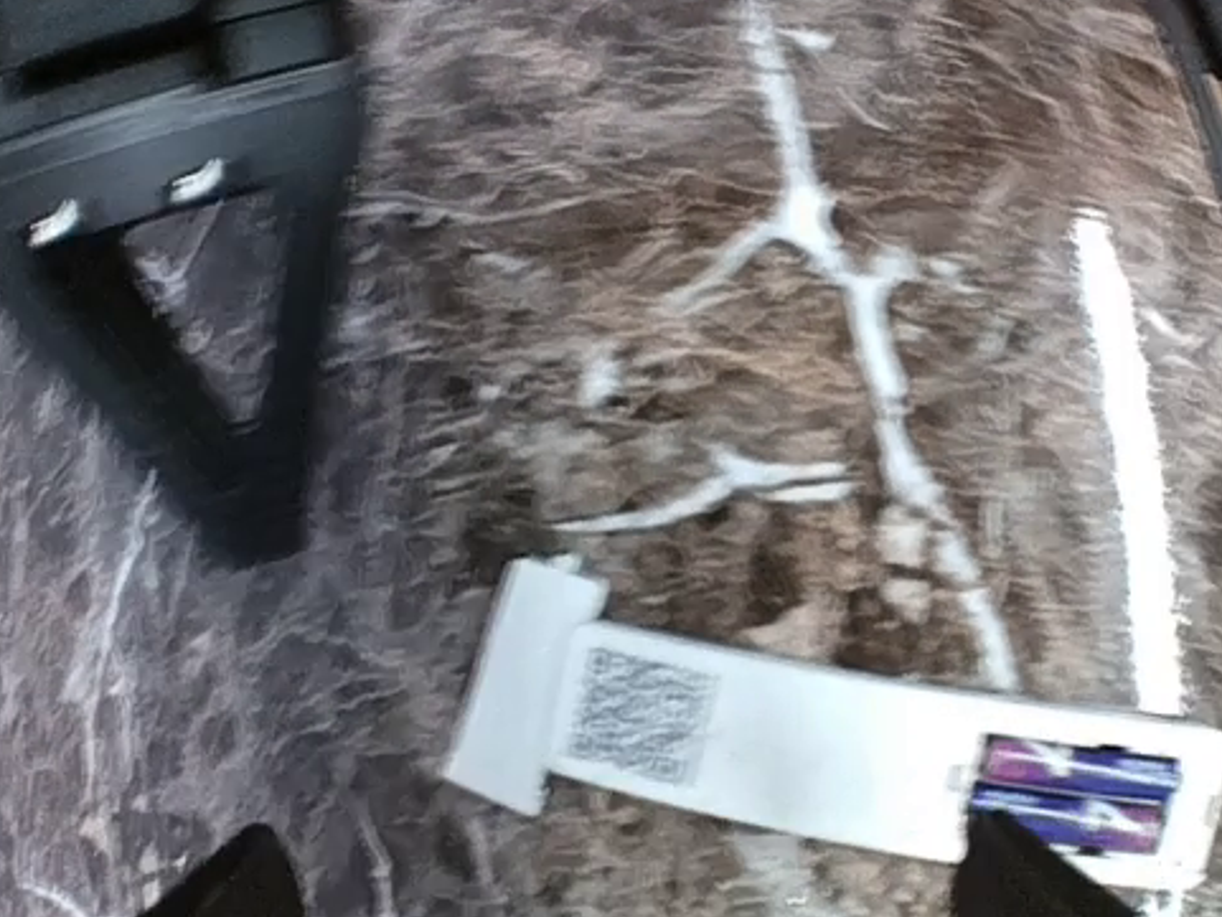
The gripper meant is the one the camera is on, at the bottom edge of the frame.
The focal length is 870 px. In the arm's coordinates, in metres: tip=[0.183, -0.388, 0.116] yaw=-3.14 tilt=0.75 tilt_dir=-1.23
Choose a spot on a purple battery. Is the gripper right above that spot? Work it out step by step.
Purple battery: pixel (1014, 763)
Spot straight below the gripper: (746, 776)
Gap right in the picture ≈ 0.055 m
Gap up in the picture ≈ -0.001 m
Picture right, in the arm's axes = (cos(yaw), sin(yaw)) = (cos(-3.14), sin(-3.14)) = (-1.000, -0.002)
Picture up, in the arm's axes = (-sin(yaw), cos(yaw)) = (0.002, -1.000)
Move = gap right * picture right + gap up * picture up = 0.055 * (-1.000, -0.002) + (-0.001) * (0.002, -1.000) = (-0.055, 0.001) m
Goal = tip + move = (0.183, -0.388) + (-0.055, 0.001) = (0.128, -0.387) m
Length of the move = sqrt((-0.055)^2 + 0.001^2) = 0.055 m
Lined up (within 0.02 m)? 0.055 >= 0.02, so no
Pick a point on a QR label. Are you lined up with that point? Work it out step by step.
QR label: pixel (641, 712)
Spot straight below the gripper: (746, 776)
Gap right in the picture ≈ -0.023 m
Gap up in the picture ≈ 0.013 m
Picture right, in the arm's axes = (cos(yaw), sin(yaw)) = (cos(-3.14), sin(-3.14)) = (-1.000, -0.002)
Picture up, in the arm's axes = (-sin(yaw), cos(yaw)) = (0.002, -1.000)
Move = gap right * picture right + gap up * picture up = -0.023 * (-1.000, -0.002) + 0.013 * (0.002, -1.000) = (0.023, -0.013) m
Goal = tip + move = (0.183, -0.388) + (0.023, -0.013) = (0.206, -0.401) m
Length of the move = sqrt(0.023^2 + (-0.013)^2) = 0.026 m
Lined up (within 0.02 m)? 0.026 >= 0.02, so no
